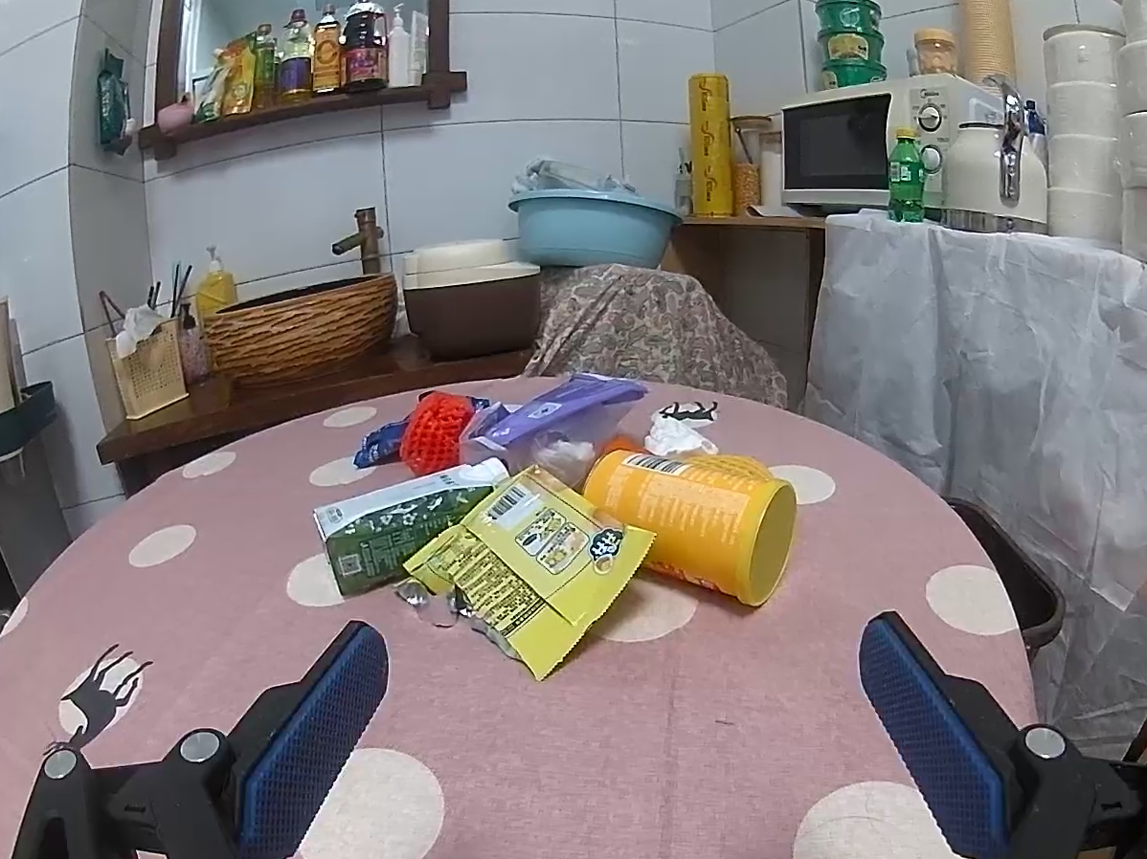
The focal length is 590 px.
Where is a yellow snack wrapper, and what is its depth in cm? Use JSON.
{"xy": [534, 561], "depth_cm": 31.9}
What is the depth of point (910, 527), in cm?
38.6
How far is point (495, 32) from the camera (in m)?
1.12
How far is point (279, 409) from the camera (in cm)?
81.1
